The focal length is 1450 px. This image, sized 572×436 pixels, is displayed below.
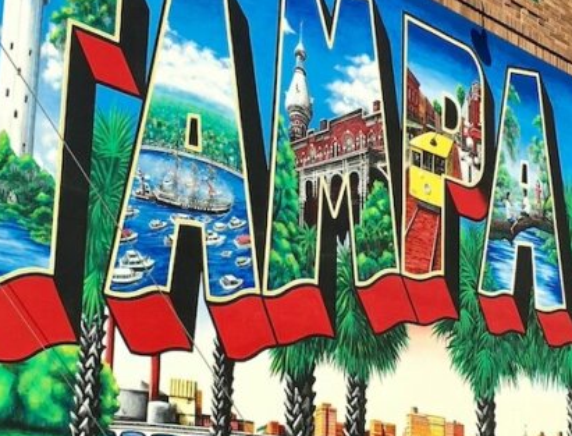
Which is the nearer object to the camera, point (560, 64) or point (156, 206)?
point (156, 206)

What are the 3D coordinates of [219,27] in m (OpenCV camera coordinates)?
(-0.55, -1.57, 11.98)

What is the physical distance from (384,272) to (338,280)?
686 millimetres

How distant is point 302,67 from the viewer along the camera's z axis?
12761mm

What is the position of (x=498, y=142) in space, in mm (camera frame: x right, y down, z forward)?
(2226, -784, 15116)

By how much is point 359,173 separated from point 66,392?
13.3 feet

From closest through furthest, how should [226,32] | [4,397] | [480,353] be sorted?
[4,397]
[226,32]
[480,353]

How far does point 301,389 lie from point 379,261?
5.31 ft

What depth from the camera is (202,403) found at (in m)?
11.3

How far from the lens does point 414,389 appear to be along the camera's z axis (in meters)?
13.4

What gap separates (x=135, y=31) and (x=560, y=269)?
6.32 meters

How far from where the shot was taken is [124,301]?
10.8m

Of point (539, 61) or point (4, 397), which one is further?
point (539, 61)

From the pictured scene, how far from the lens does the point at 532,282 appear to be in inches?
598

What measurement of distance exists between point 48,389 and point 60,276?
79 centimetres

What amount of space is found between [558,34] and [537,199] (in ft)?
7.01

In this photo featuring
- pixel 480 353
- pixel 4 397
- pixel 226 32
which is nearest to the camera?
pixel 4 397

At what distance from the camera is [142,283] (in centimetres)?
1097

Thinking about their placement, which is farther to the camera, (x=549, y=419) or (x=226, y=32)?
(x=549, y=419)

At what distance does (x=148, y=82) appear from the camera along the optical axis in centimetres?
1123

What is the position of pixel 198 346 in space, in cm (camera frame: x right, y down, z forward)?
(-67, 99, 1132)

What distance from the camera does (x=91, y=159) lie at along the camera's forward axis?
420 inches

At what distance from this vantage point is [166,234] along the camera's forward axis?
11218 mm
